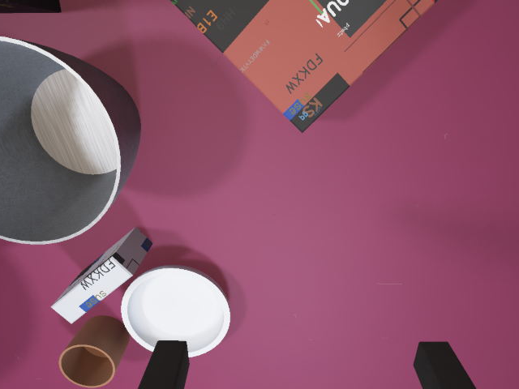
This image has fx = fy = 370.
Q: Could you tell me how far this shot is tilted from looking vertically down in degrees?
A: 21
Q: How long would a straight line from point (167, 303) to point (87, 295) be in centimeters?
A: 5.8
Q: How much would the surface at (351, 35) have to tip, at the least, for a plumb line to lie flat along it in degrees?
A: 90
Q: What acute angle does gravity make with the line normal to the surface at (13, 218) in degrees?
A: 83
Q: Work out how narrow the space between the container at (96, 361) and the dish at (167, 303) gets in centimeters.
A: 1.0
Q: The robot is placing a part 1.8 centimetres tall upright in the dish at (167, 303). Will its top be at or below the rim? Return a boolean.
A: False
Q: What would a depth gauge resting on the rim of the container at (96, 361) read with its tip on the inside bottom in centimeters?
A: 2.4
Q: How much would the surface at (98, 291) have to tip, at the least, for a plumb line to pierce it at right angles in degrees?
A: 0
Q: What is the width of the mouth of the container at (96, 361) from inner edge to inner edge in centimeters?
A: 3.3
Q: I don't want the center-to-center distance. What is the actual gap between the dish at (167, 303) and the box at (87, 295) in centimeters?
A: 0.9
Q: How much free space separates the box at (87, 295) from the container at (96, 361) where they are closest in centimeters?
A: 2.3
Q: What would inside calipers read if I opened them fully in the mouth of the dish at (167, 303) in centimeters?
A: 6.3
